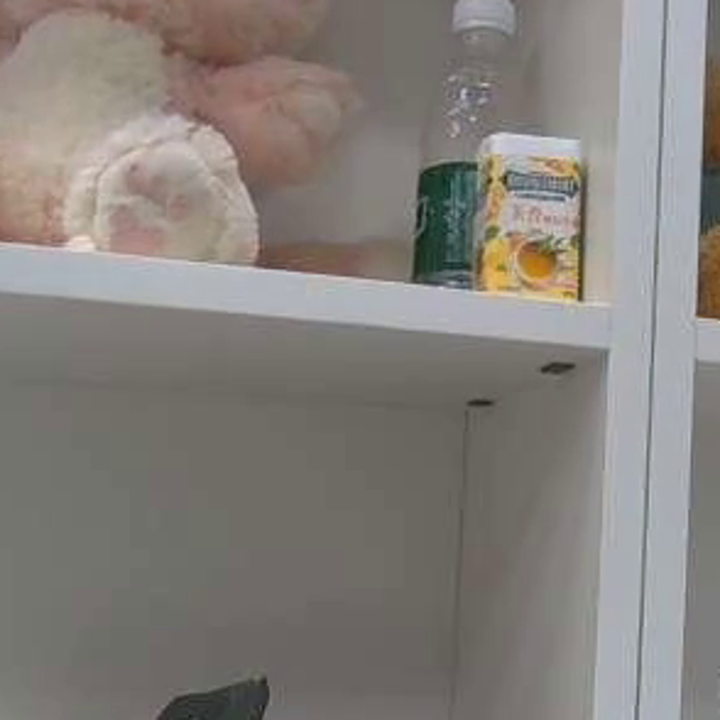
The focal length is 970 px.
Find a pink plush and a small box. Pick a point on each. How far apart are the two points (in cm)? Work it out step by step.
Pink plush: pixel (133, 91), depth ≈ 45.5 cm
Small box: pixel (530, 175), depth ≈ 41.7 cm
Difference across the image ≈ 19.3 cm
Depth difference = 45.5 - 41.7 = 3.8 cm
Distance = √(difference across the image² + depth difference²) = √(19.3² + 3.8²) = 19.7 cm
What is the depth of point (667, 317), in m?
0.395
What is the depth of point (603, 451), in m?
0.388
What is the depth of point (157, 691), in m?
0.573
